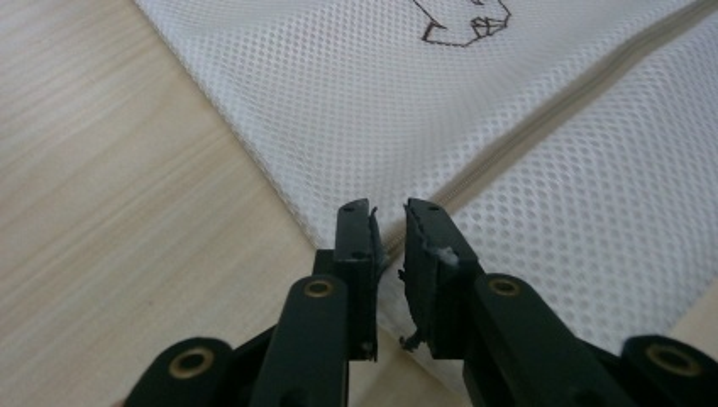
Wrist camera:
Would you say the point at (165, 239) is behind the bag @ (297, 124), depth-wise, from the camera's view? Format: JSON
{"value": false}
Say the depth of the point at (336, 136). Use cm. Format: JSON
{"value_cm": 16}
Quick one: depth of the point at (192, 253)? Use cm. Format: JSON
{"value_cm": 14}
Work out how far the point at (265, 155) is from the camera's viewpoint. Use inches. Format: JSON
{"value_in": 6}
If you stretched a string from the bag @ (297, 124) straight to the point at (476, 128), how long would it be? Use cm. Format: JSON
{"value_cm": 8}
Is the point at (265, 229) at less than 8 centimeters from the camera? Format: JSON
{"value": false}
